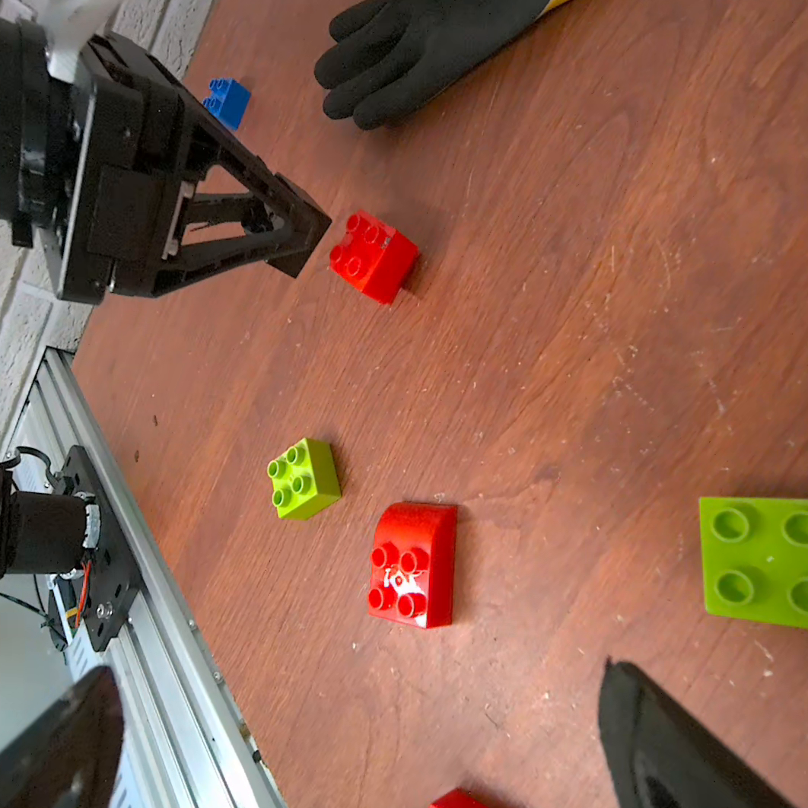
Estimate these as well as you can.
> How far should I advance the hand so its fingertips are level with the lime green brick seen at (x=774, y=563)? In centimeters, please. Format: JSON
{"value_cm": 4.5}
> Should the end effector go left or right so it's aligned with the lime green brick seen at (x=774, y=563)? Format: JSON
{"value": "right"}
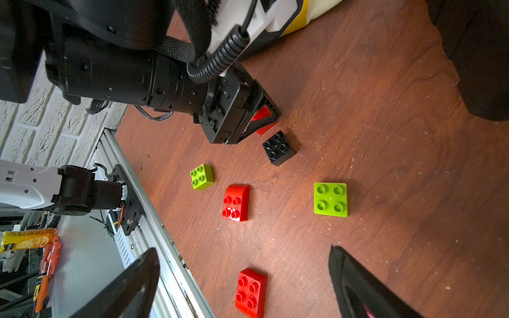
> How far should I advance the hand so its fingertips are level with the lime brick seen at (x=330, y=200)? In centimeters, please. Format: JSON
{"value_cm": 8.5}
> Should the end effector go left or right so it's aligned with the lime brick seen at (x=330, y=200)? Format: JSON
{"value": "right"}
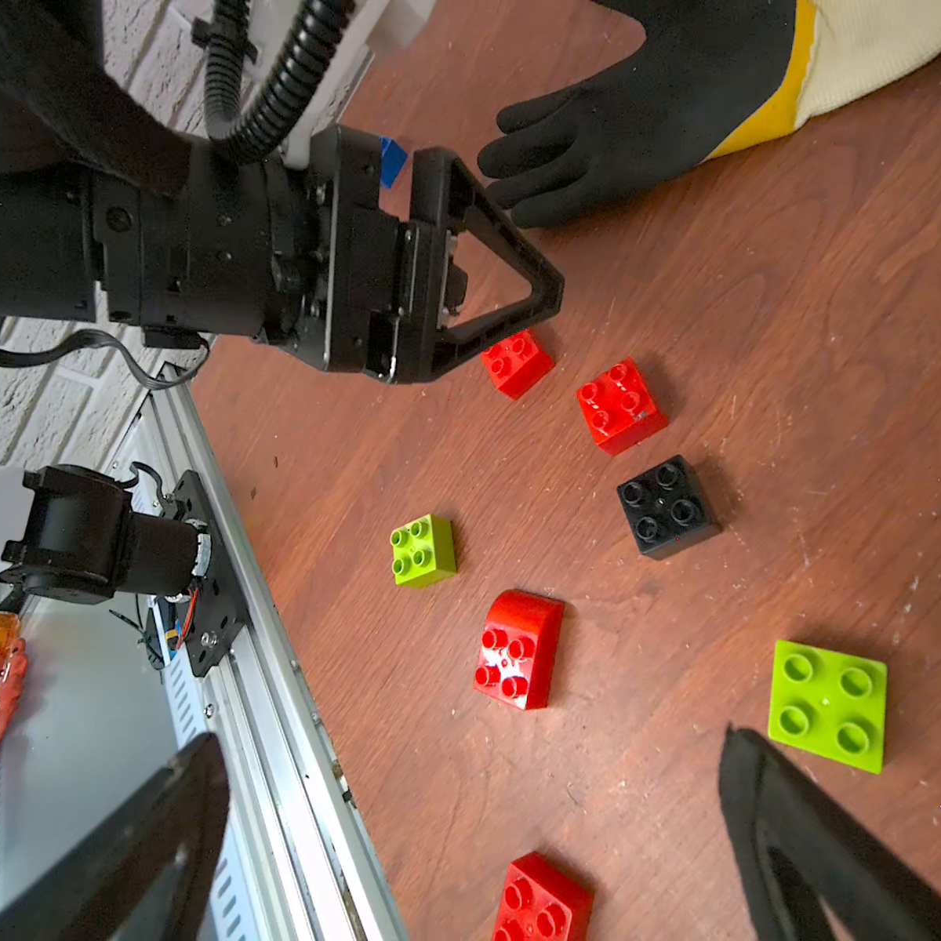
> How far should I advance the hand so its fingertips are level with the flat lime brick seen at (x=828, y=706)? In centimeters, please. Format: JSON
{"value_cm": 6.0}
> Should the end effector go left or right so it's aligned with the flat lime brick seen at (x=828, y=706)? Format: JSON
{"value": "right"}
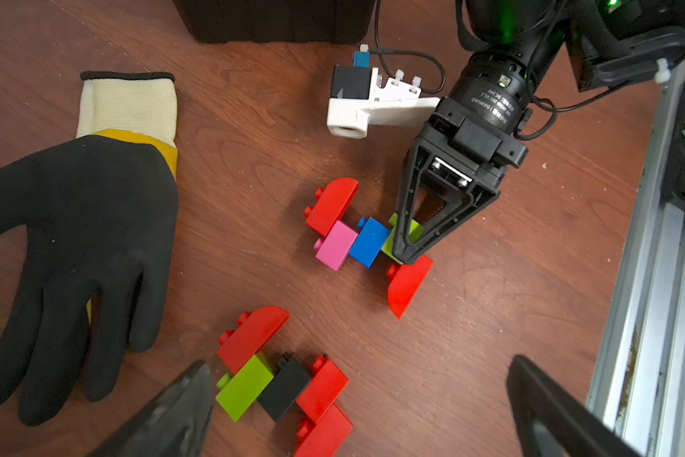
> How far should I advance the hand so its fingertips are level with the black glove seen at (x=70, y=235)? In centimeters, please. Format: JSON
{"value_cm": 12.2}
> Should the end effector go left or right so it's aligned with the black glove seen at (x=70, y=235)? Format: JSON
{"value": "left"}
